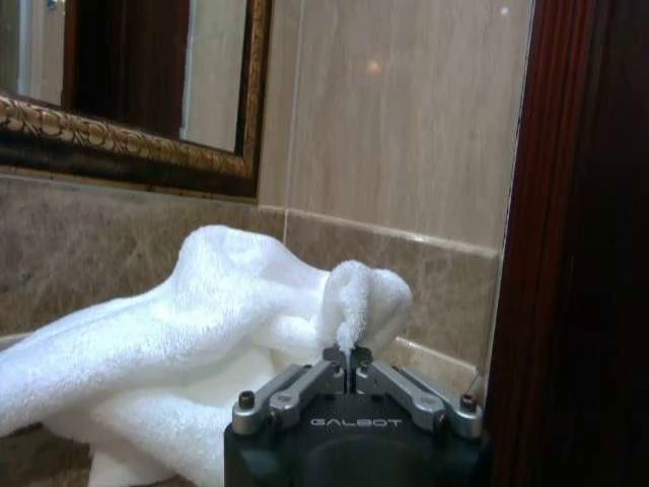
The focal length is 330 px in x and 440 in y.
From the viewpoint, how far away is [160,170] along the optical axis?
385 millimetres

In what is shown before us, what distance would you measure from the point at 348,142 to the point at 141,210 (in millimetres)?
290

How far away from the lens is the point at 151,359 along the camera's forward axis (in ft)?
0.59

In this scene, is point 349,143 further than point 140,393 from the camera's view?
Yes

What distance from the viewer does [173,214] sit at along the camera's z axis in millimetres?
394

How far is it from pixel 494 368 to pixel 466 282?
0.09 meters

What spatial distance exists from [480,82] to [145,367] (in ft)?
1.38

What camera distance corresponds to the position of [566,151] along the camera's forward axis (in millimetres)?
360

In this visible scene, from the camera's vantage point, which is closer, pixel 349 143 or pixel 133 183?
pixel 133 183

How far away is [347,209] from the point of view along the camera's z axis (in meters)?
0.50

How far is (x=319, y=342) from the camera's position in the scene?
0.19 metres

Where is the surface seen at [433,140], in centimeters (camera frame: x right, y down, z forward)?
(13.6, -10.5, 43.6)

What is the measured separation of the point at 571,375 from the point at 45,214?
554 mm

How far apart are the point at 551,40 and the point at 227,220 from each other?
423 millimetres

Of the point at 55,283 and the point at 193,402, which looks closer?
the point at 193,402

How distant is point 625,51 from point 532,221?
0.16 meters

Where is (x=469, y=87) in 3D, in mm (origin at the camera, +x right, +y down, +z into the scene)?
(175, -150, 415)

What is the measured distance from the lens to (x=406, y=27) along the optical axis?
462 millimetres

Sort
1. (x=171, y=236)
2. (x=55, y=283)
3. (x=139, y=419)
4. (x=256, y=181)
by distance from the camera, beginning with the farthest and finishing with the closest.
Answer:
(x=256, y=181) → (x=171, y=236) → (x=55, y=283) → (x=139, y=419)

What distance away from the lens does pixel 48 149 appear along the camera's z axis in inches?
11.89

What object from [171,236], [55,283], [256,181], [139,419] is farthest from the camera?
[256,181]

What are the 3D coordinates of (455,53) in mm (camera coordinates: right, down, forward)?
(162, -187, 425)

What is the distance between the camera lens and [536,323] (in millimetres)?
375
